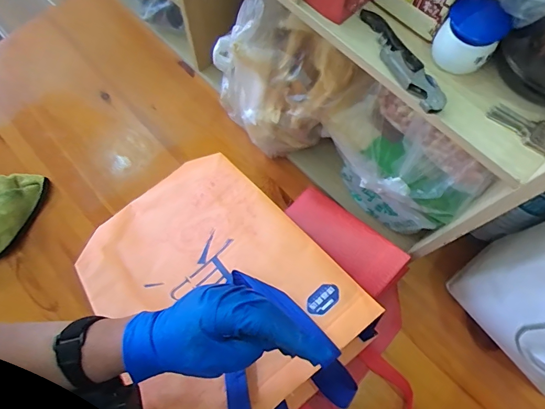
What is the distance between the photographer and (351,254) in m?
0.546

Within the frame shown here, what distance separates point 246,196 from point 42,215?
343 millimetres

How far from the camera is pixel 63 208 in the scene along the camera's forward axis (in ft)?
2.034

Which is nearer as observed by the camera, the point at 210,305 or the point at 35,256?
the point at 210,305

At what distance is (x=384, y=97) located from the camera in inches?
18.96

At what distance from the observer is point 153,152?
69.4 cm

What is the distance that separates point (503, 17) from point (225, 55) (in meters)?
0.331

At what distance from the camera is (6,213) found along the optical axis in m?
0.573

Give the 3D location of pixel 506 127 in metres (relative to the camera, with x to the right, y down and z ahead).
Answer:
(0.193, -0.064, 0.343)

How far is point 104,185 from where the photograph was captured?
0.652 meters

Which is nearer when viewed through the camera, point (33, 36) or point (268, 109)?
point (268, 109)

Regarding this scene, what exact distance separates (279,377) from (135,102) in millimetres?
527

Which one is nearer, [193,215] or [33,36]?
[193,215]

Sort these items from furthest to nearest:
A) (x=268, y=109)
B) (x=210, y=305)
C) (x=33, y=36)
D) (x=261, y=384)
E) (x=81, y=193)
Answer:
(x=33, y=36)
(x=81, y=193)
(x=268, y=109)
(x=261, y=384)
(x=210, y=305)

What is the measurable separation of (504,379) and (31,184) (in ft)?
2.446

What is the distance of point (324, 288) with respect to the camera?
448mm

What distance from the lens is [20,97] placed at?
2.366ft

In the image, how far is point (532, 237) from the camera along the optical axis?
456 mm

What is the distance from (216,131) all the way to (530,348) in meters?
0.545

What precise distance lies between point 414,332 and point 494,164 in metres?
0.318

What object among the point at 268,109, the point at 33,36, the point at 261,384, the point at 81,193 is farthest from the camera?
the point at 33,36

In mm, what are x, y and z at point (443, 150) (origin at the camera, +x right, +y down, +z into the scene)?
(188, -60, 455)

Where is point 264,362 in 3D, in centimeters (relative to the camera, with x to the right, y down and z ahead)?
(-0.8, 16.5, 41.5)
